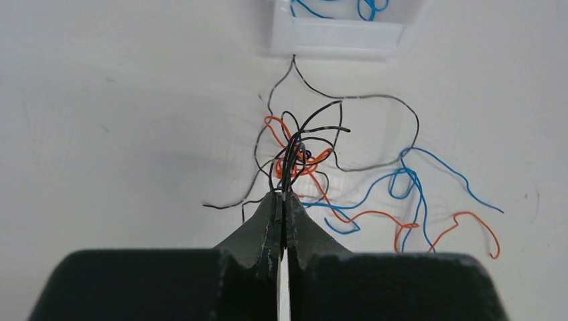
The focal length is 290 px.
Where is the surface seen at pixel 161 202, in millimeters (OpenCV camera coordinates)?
(-110, 32, 248)

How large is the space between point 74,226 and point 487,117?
1.343 feet

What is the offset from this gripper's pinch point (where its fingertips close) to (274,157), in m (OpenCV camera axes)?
(-0.011, -0.026, 0.112)

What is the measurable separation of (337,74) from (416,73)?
0.08m

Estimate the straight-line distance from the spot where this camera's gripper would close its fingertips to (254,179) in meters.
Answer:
0.11

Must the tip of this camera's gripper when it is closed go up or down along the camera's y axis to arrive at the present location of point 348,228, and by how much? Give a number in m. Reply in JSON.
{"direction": "down", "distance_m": 0.042}

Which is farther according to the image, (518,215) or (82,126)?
(518,215)

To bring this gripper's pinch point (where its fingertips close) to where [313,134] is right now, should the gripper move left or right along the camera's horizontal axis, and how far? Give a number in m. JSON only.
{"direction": "right", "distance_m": 0.026}

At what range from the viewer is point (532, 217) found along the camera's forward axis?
1.022ft

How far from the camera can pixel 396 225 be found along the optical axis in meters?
0.28

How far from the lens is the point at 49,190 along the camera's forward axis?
0.23 meters

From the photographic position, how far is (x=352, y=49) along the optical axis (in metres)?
0.24

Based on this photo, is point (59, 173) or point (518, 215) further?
point (518, 215)

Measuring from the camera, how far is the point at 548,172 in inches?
12.34

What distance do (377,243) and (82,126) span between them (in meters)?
0.28

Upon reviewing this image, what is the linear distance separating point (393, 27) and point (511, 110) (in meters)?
0.18

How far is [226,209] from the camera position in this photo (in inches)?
10.10

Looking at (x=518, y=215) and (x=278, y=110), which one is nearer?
(x=278, y=110)

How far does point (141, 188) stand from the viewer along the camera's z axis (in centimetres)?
24.5

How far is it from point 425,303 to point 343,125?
0.25 metres

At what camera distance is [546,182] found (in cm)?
31.3

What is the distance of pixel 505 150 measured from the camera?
0.30 meters

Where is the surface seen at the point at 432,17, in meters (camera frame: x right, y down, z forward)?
(0.147, -0.152, 0.287)

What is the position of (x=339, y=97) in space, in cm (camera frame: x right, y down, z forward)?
(4.9, -6.4, 27.0)

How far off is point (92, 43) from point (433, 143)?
0.32 m
